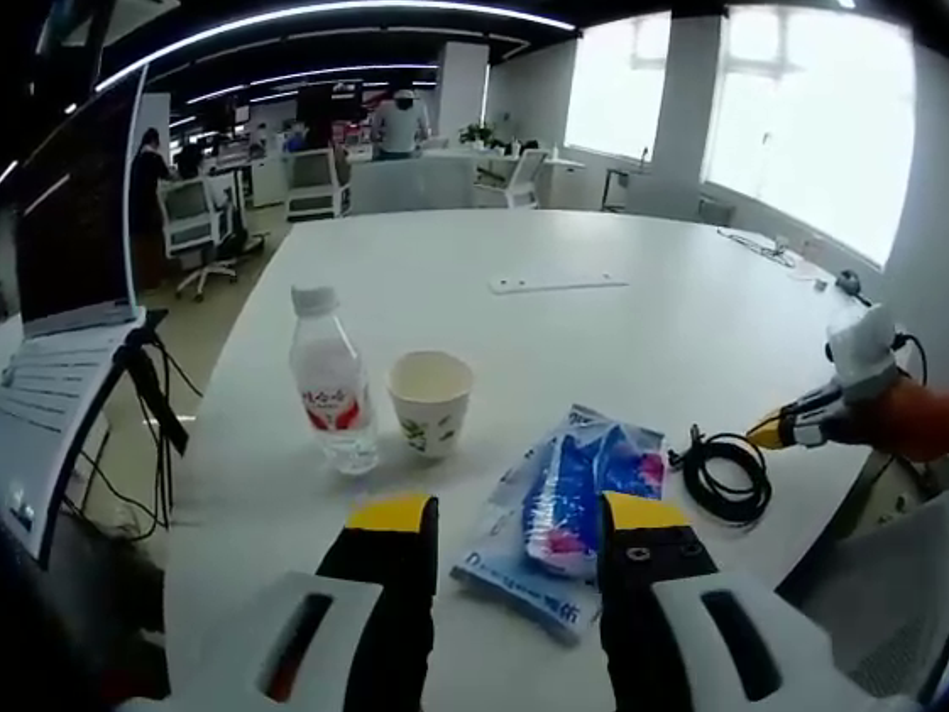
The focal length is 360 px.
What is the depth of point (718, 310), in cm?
65.8
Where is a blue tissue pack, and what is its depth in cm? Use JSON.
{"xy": [532, 548], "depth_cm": 22.5}
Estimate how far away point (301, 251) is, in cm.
70.1
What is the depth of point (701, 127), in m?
2.312
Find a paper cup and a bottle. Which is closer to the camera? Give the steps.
Paper cup: at (430, 383), depth ≈ 30.7 cm
Bottle: at (325, 361), depth ≈ 21.2 cm
Depths: 21.2 < 30.7
Closer: bottle
